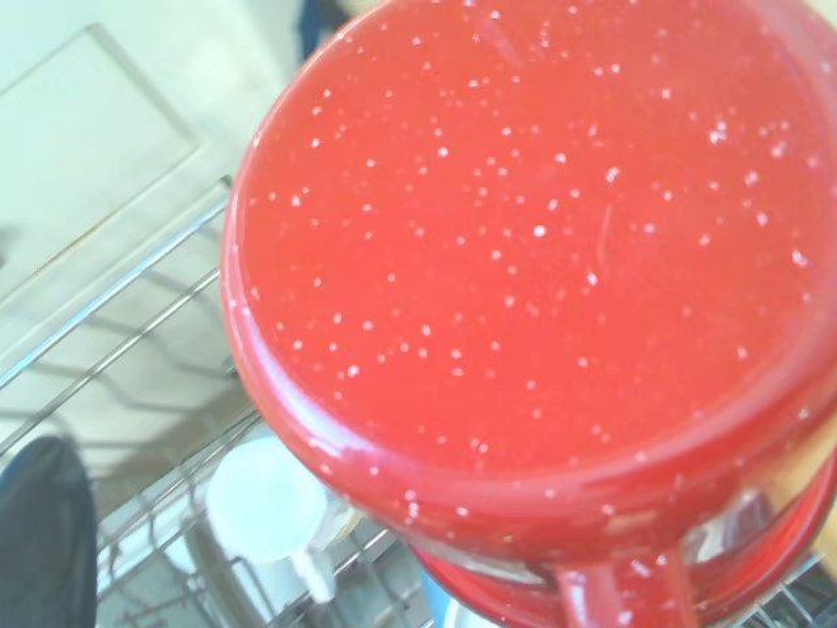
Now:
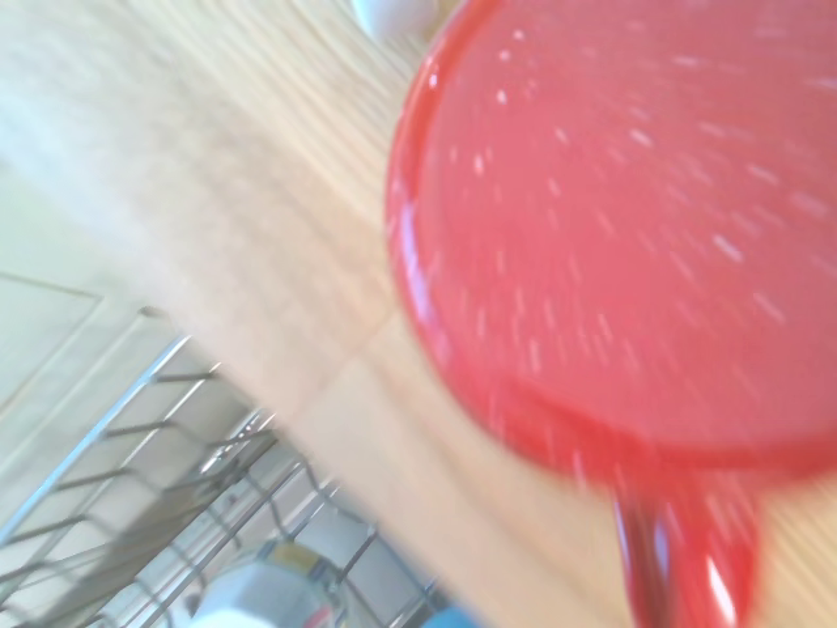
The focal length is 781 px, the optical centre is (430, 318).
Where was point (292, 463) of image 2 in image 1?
hidden
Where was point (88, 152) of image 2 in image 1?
out of view
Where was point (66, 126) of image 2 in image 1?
out of view
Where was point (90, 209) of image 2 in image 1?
out of view
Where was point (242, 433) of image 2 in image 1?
hidden
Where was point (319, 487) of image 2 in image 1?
hidden
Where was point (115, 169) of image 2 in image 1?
out of view
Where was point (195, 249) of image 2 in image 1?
out of view
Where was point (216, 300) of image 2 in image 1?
out of view
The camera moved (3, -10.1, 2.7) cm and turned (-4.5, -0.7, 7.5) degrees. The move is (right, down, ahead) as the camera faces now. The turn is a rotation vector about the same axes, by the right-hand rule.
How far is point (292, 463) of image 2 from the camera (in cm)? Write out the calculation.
Same point in image 1: hidden, so can't triangulate
Depth by eye: about 49.0 cm
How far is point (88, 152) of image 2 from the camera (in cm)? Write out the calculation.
Same point in image 1: out of view, so can't triangulate
Depth by eye: about 18.5 cm
